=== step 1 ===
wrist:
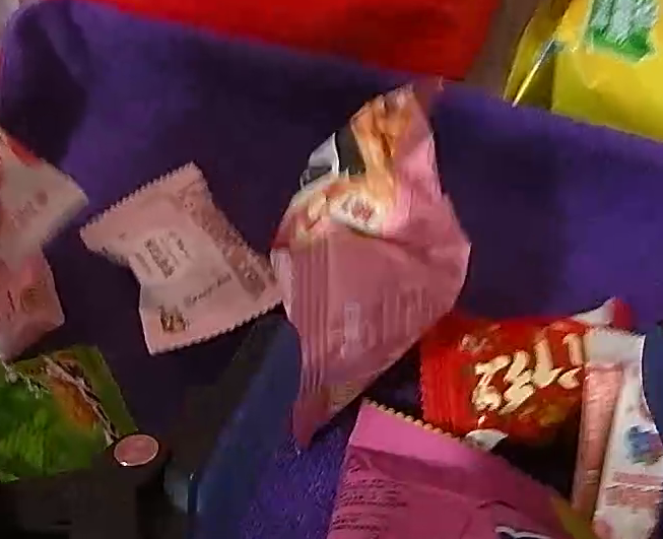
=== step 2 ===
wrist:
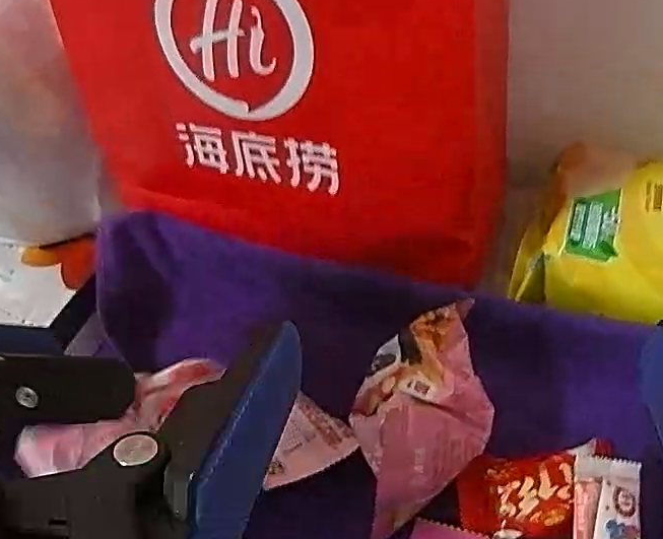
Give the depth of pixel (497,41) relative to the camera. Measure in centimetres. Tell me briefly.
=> It's roughly 26.3 centimeters from the lens.
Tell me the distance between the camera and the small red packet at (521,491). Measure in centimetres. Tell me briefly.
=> 23.4 centimeters.
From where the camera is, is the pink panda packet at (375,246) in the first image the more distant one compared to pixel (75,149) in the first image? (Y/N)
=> N
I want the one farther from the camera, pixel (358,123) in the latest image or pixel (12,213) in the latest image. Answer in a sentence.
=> Pixel (12,213) in the latest image is the more distant one.
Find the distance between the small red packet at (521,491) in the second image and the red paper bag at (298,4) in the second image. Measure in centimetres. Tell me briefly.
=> Close to 21.5 centimeters.
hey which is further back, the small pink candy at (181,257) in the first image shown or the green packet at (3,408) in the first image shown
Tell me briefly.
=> I think the small pink candy.
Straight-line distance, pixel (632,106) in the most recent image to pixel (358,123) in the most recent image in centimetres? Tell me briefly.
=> It's about 18.1 centimeters.
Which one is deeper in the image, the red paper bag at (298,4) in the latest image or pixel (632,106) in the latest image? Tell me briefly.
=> Pixel (632,106) in the latest image is more distant.
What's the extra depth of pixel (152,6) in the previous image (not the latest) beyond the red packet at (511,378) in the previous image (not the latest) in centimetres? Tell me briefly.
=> About 7.8 centimeters.
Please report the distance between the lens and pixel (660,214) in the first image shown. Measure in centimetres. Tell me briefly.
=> Looks like 18.9 centimeters.
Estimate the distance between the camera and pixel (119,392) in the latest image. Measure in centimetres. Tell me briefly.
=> Estimated at 17.9 centimeters.
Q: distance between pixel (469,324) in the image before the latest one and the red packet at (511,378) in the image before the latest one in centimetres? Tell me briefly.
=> It's about 2.2 centimeters.
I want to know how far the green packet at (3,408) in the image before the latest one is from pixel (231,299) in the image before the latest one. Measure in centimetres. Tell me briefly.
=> ~8.3 centimeters
